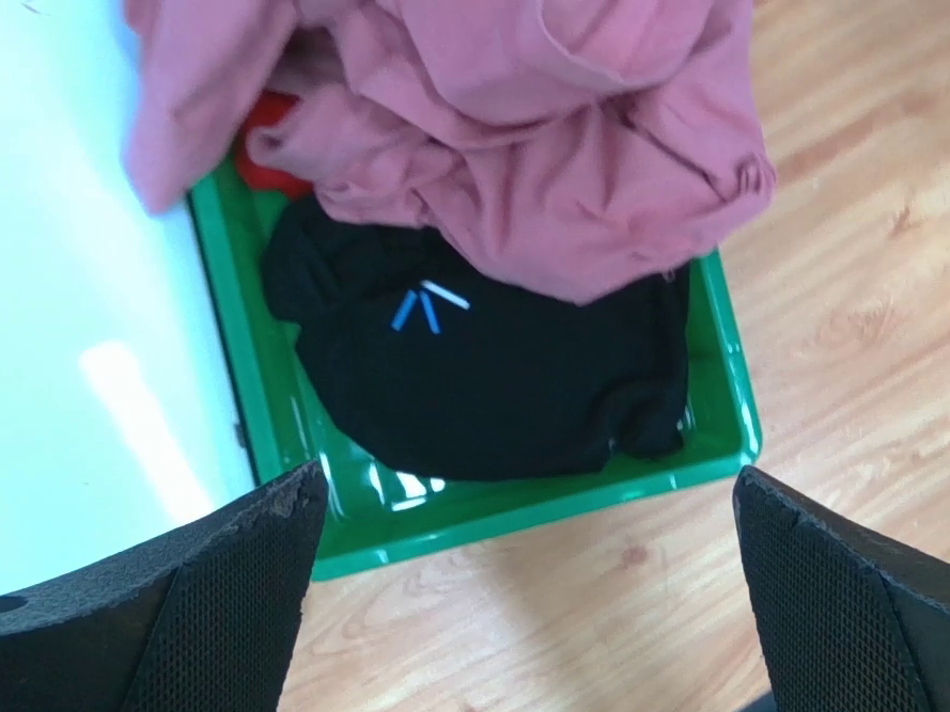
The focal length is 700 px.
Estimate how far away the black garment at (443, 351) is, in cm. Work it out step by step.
Real size ≈ 21.2 cm
Edges: (296, 325), (686, 395)
Size in the image = √((686 − 296)² + (395 − 325)²) = 396 px
Distance = focal length × real size / size in the image = 700 × 21.2 / 396 = 37.5 cm
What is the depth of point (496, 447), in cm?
37.1
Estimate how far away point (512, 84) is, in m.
0.262
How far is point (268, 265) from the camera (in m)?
0.352
